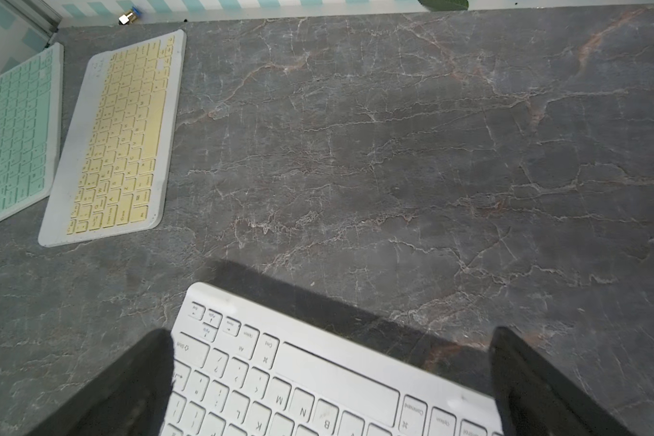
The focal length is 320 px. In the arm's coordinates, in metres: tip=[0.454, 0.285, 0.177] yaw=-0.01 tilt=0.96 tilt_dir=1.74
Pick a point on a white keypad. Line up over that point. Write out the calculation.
White keypad: at (301, 400)
Spot straight below the gripper: (381, 353)
Gap right in the image ≈ -0.053 m
Gap up in the image ≈ -0.026 m
Image right, in the arm's axes = (cos(yaw), sin(yaw)) = (cos(-0.01), sin(-0.01)) = (1.000, -0.010)
Image up, in the arm's axes = (-sin(yaw), cos(yaw)) = (0.010, 1.000)
Move = gap right × image right + gap up × image up = -0.053 × (1.000, -0.010) + (-0.026) × (0.010, 1.000) = (-0.053, -0.025) m
Target = tip + move = (0.454, 0.285) + (-0.053, -0.025) = (0.401, 0.260) m
Distance to move = √((-0.053)² + (-0.025)²) = 0.059 m
Already lined up (within 0.02 m)? 0.059 ≥ 0.02, so no
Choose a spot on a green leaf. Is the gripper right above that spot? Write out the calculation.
Green leaf: at (441, 1)
Spot straight below the gripper: (381, 353)
Gap right in the image ≈ 0.086 m
Gap up in the image ≈ 0.331 m
Image right, in the arm's axes = (cos(yaw), sin(yaw)) = (cos(-0.01), sin(-0.01)) = (1.000, -0.010)
Image up, in the arm's axes = (-sin(yaw), cos(yaw)) = (0.010, 1.000)
Move = gap right × image right + gap up × image up = 0.086 × (1.000, -0.010) + 0.331 × (0.010, 1.000) = (0.089, 0.330) m
Target = tip + move = (0.454, 0.285) + (0.089, 0.330) = (0.543, 0.615) m
Distance to move = √(0.089² + 0.330²) = 0.342 m
Lined up (within 0.02 m)? 0.342 ≥ 0.02, so no
